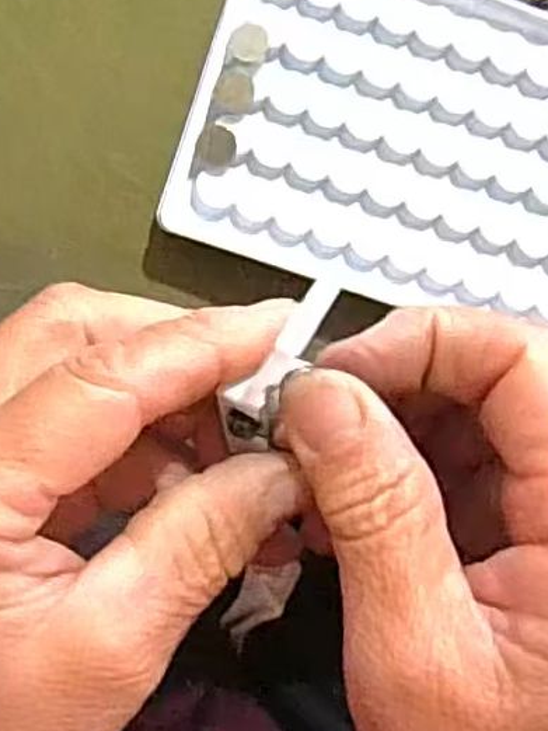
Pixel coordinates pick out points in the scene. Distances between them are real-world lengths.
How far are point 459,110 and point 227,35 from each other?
0.070 metres

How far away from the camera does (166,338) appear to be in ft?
0.608

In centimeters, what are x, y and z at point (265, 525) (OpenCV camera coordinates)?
(-0.2, 3.5, 20.0)

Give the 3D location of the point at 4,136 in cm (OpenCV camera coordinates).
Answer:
(-7.8, -6.6, 24.8)

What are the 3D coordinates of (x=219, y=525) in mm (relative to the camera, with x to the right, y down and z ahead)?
(-12, 34, 191)

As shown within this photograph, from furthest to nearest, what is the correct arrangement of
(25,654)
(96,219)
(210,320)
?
(96,219)
(210,320)
(25,654)

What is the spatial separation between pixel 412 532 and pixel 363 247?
0.100m

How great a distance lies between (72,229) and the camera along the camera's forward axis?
0.834 feet

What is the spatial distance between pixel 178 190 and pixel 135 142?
0.93 inches

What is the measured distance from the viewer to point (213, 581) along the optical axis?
0.191 m

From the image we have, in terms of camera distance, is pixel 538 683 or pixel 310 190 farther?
pixel 310 190

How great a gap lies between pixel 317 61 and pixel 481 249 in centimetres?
7.3

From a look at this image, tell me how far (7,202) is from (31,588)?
120 millimetres

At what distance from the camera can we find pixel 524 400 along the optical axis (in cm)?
18.5

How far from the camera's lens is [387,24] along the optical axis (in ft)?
0.847

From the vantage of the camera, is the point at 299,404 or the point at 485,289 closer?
the point at 299,404

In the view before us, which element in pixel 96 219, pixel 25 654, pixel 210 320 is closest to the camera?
pixel 25 654

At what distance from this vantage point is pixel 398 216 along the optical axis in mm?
264

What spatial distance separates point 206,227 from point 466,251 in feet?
0.251

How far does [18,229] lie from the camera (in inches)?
9.84

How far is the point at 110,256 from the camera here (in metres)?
0.257

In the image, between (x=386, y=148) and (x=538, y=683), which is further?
(x=386, y=148)

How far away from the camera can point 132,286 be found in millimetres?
260
